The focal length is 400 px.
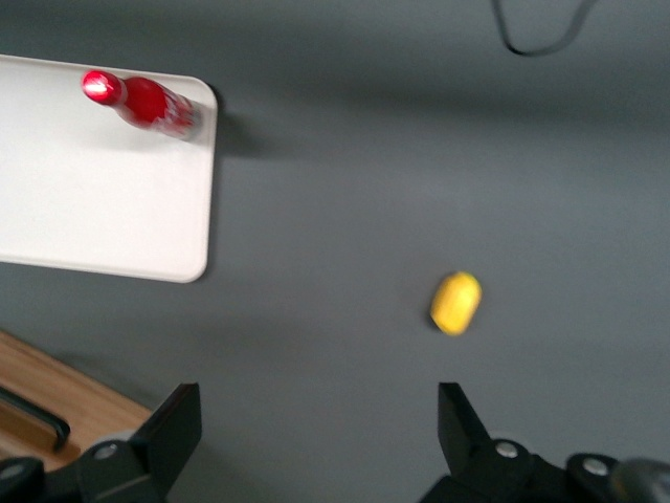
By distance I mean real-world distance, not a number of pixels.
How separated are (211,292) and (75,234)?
0.651 feet

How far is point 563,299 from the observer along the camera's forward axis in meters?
0.56

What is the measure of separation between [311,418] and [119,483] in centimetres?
53.8

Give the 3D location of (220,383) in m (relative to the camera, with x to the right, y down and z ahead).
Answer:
(-0.171, 0.188, 0.576)

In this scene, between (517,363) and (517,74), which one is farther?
(517,363)

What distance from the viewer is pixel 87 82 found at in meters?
0.35

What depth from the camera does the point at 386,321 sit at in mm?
563

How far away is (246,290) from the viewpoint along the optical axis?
1.822ft

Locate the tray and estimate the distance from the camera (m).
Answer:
(94, 199), 0.534 m

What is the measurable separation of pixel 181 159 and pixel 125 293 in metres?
0.20

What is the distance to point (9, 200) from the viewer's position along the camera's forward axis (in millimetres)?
534

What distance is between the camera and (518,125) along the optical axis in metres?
0.52

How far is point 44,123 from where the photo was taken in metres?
0.52

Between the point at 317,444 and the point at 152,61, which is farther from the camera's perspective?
the point at 317,444

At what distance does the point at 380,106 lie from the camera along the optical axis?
517mm

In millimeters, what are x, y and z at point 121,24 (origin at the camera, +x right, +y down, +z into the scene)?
(-273, -285, 501)

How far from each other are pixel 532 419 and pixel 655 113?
1.477 ft

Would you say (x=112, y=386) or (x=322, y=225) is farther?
(x=112, y=386)
